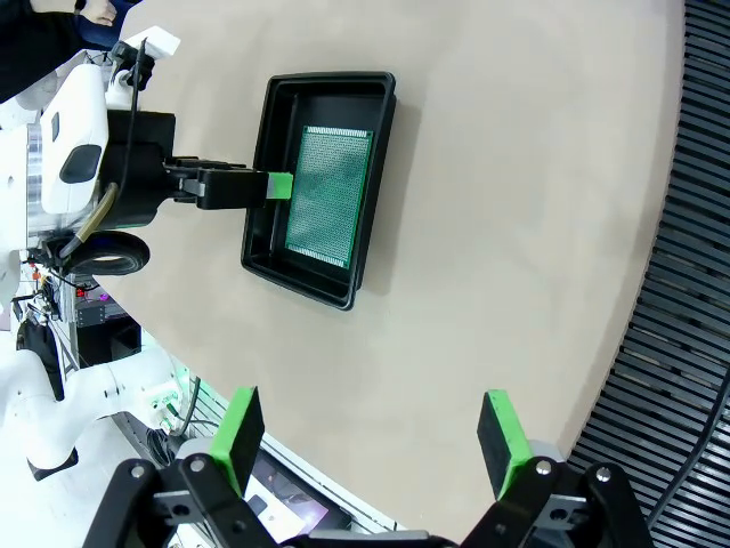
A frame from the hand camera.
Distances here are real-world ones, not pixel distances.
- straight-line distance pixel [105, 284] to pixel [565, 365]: 32.4 inches
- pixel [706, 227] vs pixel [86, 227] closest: pixel [706, 227]
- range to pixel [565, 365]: 10.1 inches
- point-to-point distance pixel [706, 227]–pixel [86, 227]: 14.7 inches
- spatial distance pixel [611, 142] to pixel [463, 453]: 10.3 inches
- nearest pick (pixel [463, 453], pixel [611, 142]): pixel [611, 142]
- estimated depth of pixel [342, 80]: 11.9 inches
